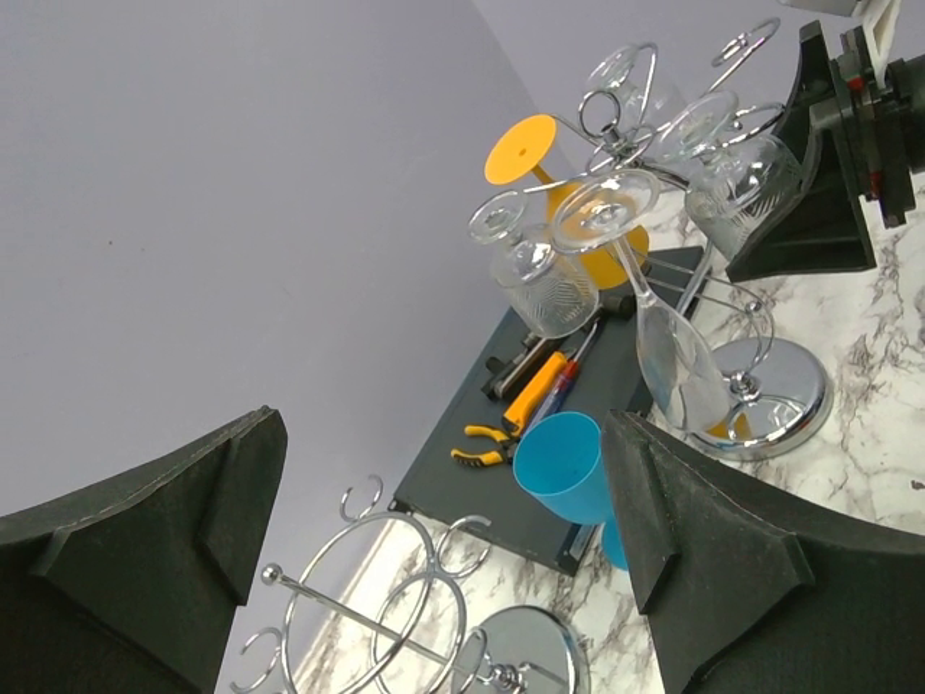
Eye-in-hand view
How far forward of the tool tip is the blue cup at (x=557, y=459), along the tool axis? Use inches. 7.2 inches.
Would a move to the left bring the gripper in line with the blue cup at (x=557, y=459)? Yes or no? No
